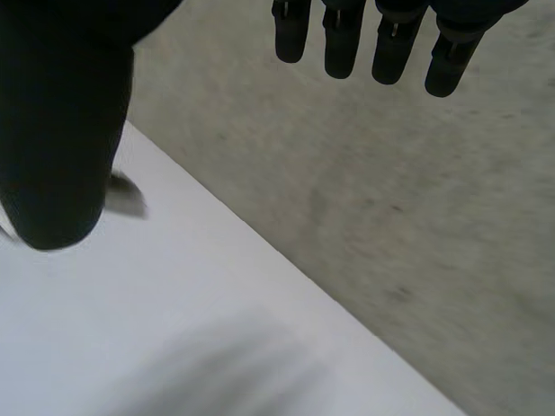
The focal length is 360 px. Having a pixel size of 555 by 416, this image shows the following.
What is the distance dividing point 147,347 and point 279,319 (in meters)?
0.169

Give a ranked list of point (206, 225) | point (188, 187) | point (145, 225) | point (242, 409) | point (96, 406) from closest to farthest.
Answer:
point (96, 406) < point (242, 409) < point (145, 225) < point (206, 225) < point (188, 187)

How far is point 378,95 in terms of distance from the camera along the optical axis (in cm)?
53.8

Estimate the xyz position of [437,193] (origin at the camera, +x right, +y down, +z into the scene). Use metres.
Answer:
(0.222, -0.020, 0.491)

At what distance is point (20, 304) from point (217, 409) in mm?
145

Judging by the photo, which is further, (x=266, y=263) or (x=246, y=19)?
(x=246, y=19)

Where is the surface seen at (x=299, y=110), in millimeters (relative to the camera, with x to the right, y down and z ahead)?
(37, -167, 601)

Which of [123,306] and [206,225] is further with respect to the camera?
[206,225]

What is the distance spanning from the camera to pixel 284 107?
0.615 metres

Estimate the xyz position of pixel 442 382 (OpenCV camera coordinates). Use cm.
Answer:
(22.0, 23.4, 47.5)

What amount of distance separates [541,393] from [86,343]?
19.65 inches

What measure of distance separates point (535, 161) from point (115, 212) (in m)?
0.509

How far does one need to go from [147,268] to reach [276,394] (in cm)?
16.2

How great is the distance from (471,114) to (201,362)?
17.82 inches

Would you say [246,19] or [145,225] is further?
[246,19]

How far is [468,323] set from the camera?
1.524 feet

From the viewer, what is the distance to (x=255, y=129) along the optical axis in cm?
64.0

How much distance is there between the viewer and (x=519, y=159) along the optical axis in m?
0.446

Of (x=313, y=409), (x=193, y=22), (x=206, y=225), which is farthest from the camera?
(x=193, y=22)

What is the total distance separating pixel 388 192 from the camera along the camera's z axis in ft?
1.716

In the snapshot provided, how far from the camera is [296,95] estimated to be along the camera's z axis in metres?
0.605

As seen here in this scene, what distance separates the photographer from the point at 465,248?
0.471 metres

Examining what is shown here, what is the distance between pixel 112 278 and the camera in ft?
0.965
